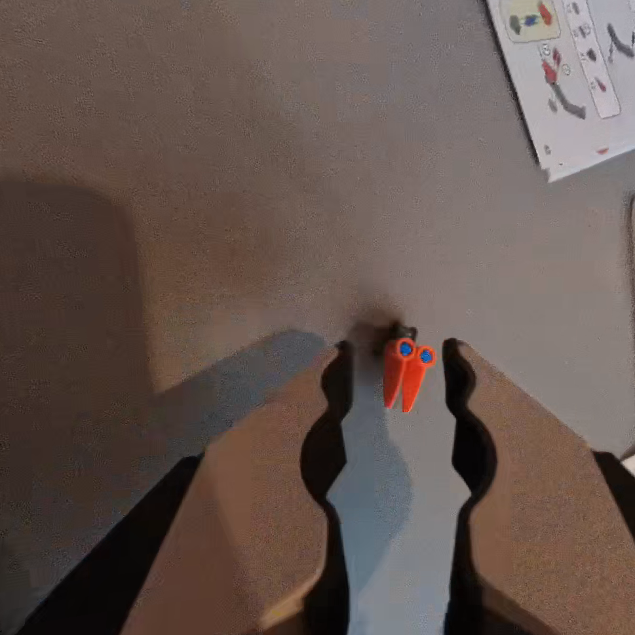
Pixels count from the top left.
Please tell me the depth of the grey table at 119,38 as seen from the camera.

169 mm

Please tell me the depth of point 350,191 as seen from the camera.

189 mm

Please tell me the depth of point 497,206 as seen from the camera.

214 mm

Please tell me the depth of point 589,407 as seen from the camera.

216 mm

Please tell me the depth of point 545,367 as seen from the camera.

211 mm

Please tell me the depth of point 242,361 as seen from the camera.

165 mm

